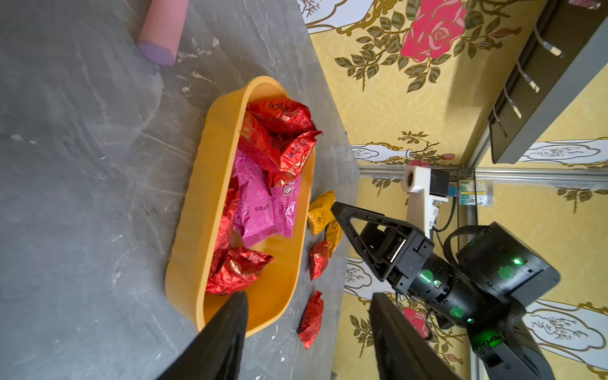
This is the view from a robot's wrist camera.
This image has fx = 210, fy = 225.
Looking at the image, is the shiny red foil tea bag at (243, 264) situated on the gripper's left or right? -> left
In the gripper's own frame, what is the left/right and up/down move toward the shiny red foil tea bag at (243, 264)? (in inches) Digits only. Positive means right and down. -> (-2.7, 3.6)
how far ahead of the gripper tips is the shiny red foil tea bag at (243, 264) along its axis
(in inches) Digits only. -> 4.3
